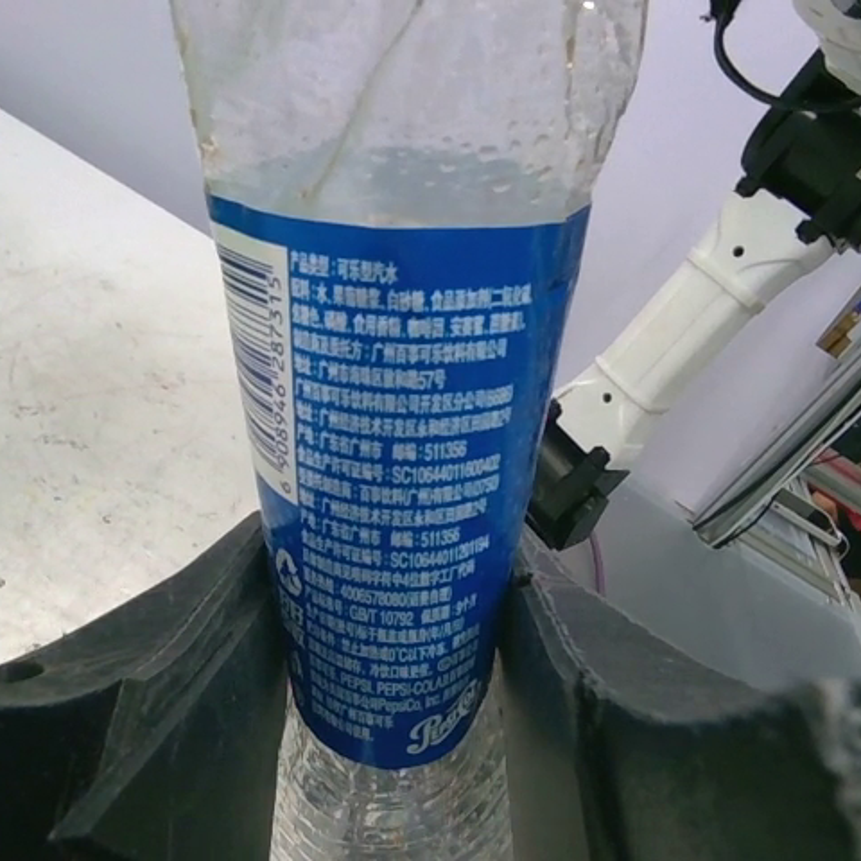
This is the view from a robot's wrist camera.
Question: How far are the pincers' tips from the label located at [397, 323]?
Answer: 8 centimetres

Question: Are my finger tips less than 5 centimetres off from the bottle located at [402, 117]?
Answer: No

